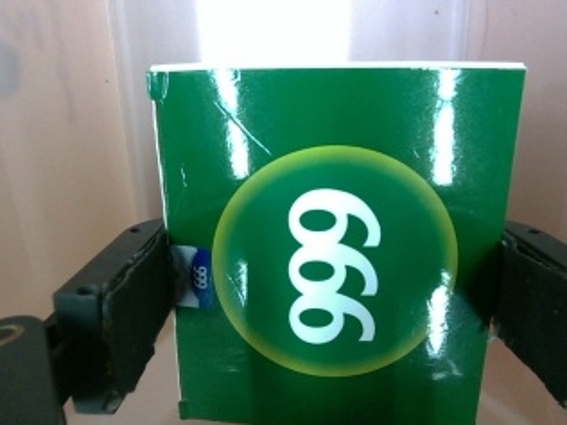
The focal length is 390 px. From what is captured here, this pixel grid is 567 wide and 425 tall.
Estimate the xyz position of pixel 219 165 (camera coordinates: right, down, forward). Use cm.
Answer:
(-1.3, -1.0, 8.3)

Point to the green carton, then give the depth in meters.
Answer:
[329,241], 0.084 meters

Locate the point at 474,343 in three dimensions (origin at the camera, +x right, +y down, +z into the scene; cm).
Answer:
(4.3, 3.0, 8.7)

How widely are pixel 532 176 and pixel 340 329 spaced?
133mm

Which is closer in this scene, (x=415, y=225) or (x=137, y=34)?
(x=415, y=225)

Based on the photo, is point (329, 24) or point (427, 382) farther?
point (329, 24)

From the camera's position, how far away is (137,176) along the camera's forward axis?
176 mm

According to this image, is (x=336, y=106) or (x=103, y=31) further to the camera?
(x=103, y=31)

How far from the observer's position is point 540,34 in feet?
0.506

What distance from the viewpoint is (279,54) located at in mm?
161

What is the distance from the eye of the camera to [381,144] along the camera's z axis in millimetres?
78

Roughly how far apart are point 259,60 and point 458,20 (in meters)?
0.082

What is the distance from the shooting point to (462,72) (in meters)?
0.073

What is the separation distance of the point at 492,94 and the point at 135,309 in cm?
8.0

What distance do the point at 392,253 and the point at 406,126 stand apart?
27mm

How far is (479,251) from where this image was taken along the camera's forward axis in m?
0.082

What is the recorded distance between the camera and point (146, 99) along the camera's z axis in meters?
0.168

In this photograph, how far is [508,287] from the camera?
8.1 centimetres
